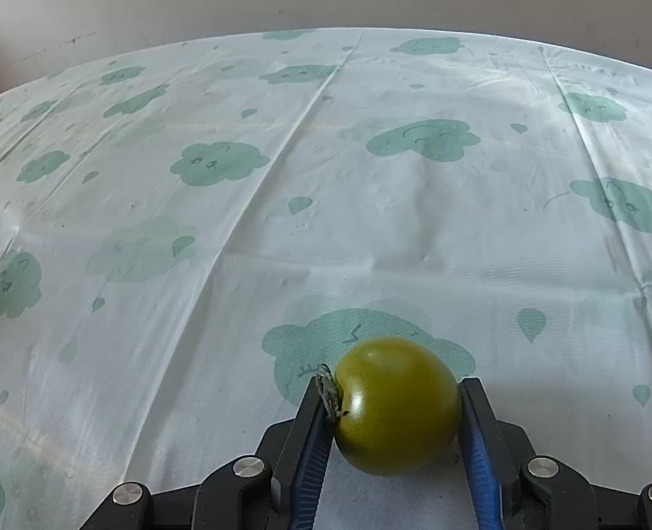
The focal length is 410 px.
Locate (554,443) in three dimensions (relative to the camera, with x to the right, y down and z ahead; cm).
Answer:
(6.9, 5.6, 10.5)

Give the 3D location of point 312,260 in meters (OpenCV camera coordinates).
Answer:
(-0.006, -0.002, 0.169)

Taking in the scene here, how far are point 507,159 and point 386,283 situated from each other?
111mm

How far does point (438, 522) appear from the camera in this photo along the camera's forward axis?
9.6 cm

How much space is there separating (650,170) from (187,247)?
0.267 metres

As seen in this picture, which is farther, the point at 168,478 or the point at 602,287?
the point at 602,287

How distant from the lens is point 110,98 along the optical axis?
35.5 cm

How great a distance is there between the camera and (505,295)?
0.478 feet

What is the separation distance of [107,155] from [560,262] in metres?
0.295

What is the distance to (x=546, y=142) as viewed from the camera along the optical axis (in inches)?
8.47

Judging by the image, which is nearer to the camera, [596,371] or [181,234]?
[596,371]

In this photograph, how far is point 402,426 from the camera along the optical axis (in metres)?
0.090

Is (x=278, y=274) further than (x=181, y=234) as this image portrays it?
No

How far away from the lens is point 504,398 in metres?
0.118

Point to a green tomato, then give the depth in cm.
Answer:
[397, 406], 9.2 cm

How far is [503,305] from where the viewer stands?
0.143 metres

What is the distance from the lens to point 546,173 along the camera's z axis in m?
0.194

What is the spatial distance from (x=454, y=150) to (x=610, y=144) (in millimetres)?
112
